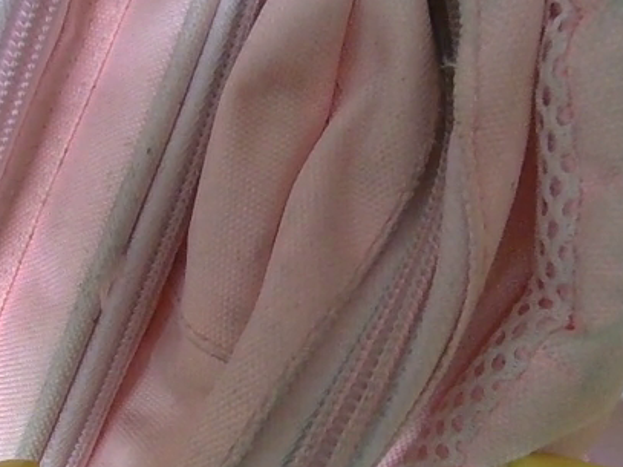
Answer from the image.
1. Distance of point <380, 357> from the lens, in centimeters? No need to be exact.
9 cm
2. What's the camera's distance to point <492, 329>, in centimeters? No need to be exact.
9 cm
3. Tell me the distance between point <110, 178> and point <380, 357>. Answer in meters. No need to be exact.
0.06 m
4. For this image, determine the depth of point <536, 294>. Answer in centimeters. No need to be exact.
9 cm
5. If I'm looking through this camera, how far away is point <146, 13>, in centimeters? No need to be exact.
11 cm
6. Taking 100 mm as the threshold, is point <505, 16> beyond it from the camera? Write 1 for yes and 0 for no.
0
